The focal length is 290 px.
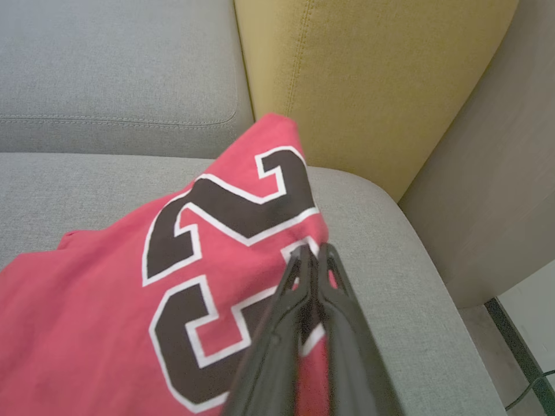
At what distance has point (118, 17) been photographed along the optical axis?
63.5 cm

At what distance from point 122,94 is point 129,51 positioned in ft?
0.453

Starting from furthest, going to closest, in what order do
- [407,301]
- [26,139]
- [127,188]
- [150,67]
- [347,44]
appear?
[150,67] → [26,139] → [347,44] → [127,188] → [407,301]

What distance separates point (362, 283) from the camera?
261mm

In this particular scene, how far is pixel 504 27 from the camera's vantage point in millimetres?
348

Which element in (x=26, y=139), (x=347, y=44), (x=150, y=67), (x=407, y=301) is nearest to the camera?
(x=407, y=301)

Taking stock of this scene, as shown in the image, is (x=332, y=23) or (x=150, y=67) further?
(x=150, y=67)

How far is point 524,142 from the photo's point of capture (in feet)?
1.159

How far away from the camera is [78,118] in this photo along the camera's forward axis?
42.6 centimetres

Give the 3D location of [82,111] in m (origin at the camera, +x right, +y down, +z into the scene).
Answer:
(-0.267, -0.132, 0.431)

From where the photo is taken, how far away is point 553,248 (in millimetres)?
447

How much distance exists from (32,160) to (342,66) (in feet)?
1.183

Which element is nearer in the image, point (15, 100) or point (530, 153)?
point (530, 153)

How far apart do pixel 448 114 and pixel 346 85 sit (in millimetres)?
183

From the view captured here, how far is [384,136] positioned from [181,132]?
0.312m

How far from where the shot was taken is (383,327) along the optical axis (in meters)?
0.231

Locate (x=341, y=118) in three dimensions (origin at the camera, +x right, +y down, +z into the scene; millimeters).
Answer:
(92, -127, 411)

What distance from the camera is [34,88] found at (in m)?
0.435

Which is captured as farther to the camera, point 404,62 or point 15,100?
point 15,100

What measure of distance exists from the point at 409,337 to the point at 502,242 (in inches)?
11.91

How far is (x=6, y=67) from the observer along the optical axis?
45.3 cm

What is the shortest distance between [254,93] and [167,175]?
280 mm

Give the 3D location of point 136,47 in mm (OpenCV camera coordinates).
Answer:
(-251, -286, 556)
